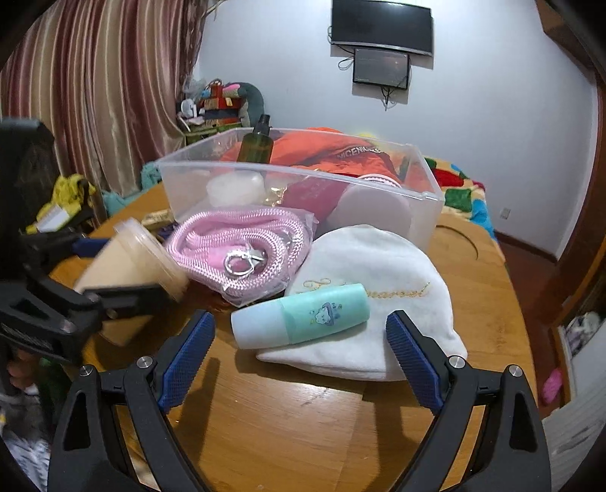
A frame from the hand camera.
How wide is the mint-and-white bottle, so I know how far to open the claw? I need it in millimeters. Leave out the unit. 26
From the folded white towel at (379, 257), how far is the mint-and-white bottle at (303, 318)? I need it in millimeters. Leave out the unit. 57
